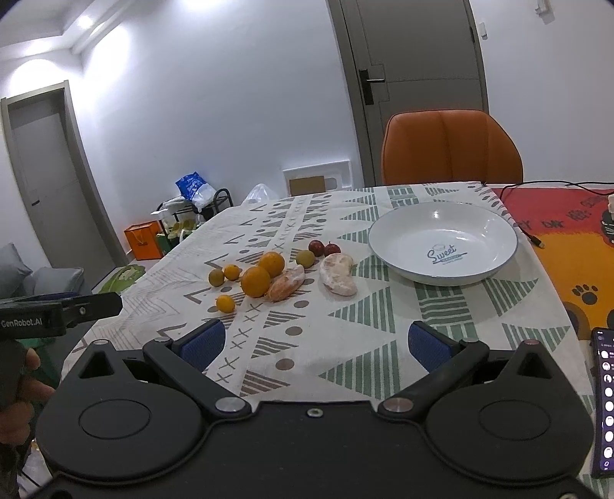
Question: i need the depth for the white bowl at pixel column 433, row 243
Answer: approx. 39.4 cm

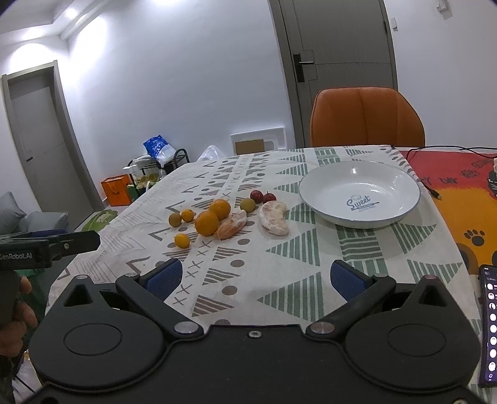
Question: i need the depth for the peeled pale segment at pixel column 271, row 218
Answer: approx. 36.4 cm

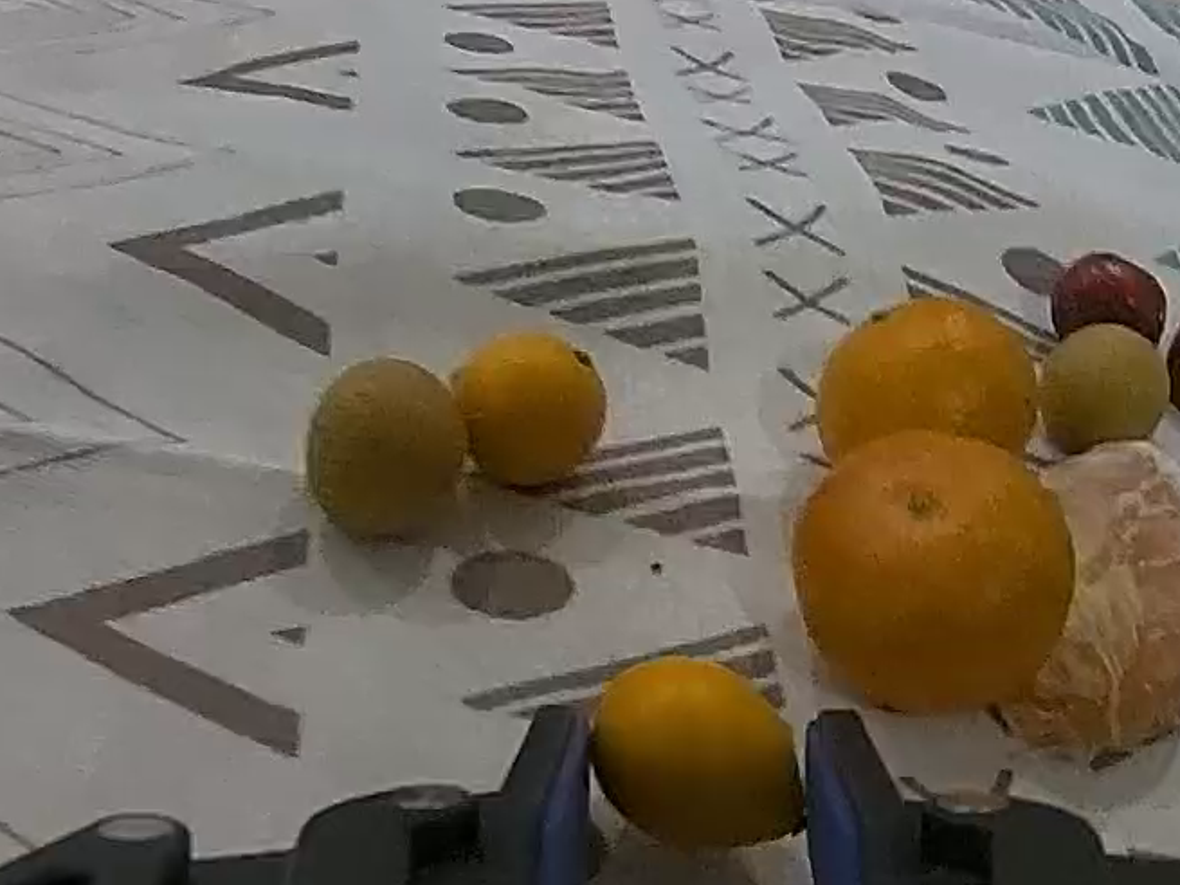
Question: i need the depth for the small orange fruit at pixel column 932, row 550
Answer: approx. 18.4 cm

